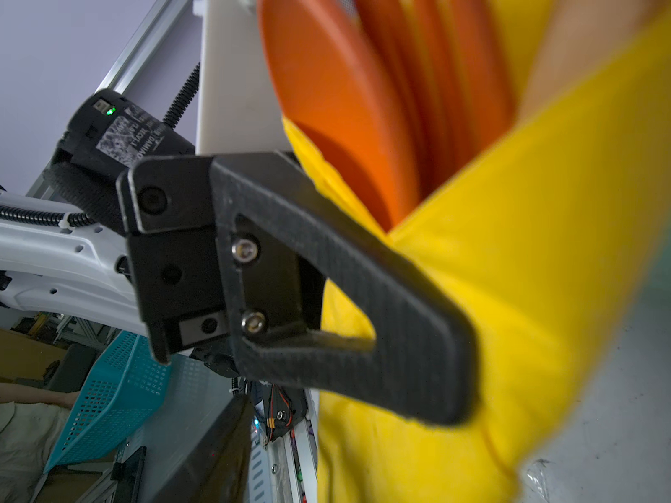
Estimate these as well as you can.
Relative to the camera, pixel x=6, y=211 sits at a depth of 0.23 meters.
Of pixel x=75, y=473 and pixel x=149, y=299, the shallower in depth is pixel x=149, y=299.
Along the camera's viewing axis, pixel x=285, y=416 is 0.38 meters out.
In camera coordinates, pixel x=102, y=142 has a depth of 0.13 meters.
